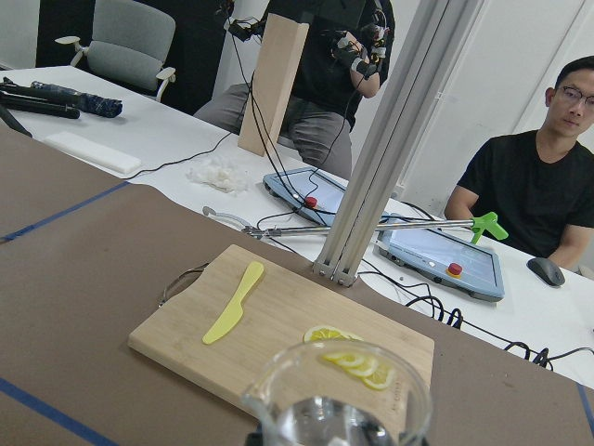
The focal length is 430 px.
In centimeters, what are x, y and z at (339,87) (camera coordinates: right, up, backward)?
(15.2, 49.4, -158.7)

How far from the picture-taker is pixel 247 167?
122.5cm

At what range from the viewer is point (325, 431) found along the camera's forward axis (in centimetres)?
16.7

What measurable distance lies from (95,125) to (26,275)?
0.767 meters

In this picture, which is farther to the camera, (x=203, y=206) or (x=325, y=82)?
(x=325, y=82)

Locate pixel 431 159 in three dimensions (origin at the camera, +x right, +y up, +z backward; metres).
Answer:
(0.766, 0.358, -2.472)

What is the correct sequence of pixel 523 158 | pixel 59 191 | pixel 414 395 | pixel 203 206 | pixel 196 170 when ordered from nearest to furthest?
pixel 414 395
pixel 59 191
pixel 203 206
pixel 196 170
pixel 523 158

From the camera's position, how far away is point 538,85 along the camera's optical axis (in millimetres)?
2164

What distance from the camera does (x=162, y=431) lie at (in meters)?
0.400

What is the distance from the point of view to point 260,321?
1.758ft

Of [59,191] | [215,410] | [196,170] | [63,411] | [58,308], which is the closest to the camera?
[63,411]

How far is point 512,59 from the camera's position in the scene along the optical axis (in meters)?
2.158

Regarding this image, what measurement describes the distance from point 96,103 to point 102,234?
2.422 feet

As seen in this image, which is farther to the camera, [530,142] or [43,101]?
[530,142]

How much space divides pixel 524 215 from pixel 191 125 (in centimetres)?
120.1

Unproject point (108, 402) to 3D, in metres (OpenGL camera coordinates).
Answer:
(-0.181, -0.173, -0.408)

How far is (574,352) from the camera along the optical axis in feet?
2.952

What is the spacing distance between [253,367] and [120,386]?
0.136m

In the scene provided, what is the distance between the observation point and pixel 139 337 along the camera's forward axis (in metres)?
0.462

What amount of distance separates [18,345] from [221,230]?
34.2 centimetres

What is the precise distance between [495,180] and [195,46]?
5.844 feet

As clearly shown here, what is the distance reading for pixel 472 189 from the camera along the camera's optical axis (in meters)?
1.600

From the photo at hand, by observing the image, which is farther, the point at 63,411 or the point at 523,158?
the point at 523,158
